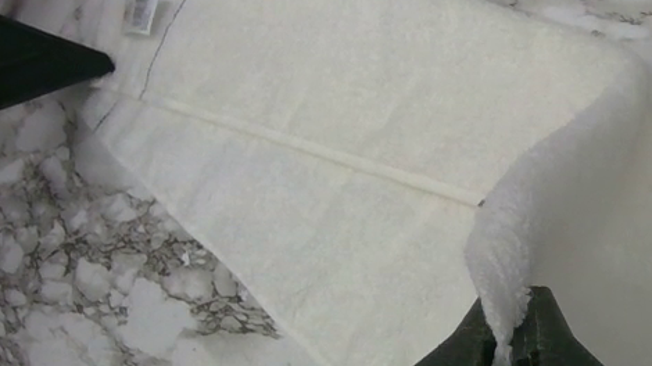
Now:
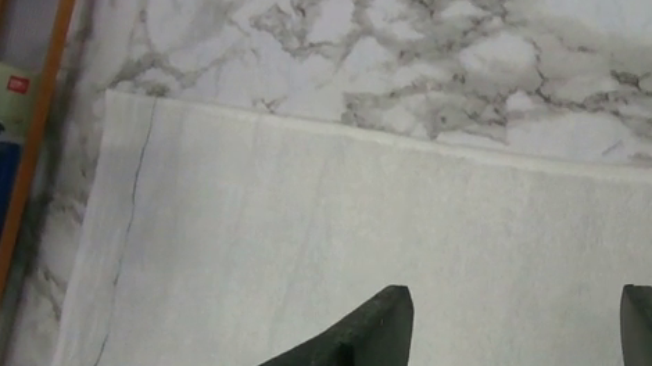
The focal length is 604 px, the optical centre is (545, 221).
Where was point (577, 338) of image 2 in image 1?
out of view
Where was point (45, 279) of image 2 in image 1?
out of view
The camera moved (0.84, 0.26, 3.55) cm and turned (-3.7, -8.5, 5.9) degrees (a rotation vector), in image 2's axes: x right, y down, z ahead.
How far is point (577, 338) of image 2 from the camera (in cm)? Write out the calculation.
Same point in image 1: out of view, so can't triangulate
Depth by eye ≈ 24.3 cm
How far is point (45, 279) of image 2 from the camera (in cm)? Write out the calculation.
Same point in image 1: out of view, so can't triangulate
Depth by eye ≈ 49.9 cm
